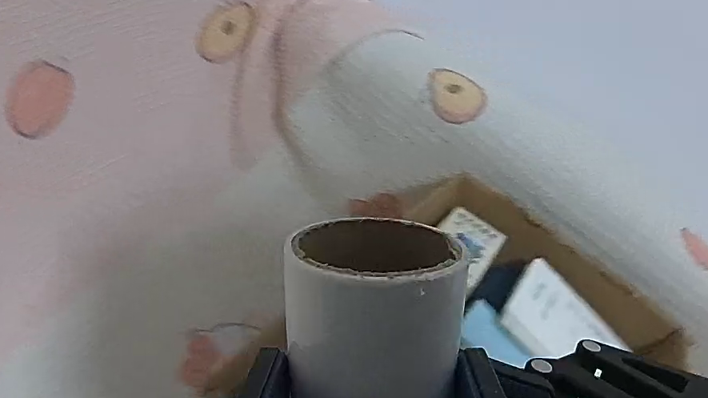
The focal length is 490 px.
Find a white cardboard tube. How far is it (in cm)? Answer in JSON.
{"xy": [373, 289], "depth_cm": 10.3}
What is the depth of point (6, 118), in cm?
31.2
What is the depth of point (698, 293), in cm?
35.5
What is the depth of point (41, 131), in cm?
34.7
